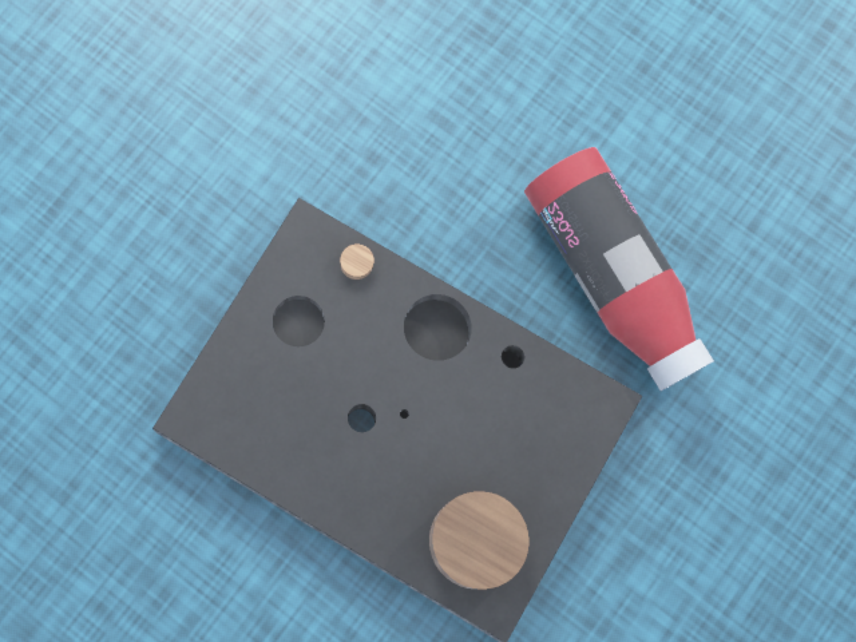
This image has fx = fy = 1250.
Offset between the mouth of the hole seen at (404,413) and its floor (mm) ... 6 mm
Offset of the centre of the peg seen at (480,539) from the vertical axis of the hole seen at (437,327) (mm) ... 109 mm
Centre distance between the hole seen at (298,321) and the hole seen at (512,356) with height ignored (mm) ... 110 mm
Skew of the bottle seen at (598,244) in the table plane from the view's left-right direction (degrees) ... 60°
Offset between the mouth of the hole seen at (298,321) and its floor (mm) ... 8 mm
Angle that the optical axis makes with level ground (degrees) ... 76°
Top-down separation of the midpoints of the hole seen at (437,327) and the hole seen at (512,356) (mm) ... 41 mm
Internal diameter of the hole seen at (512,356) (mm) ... 12 mm
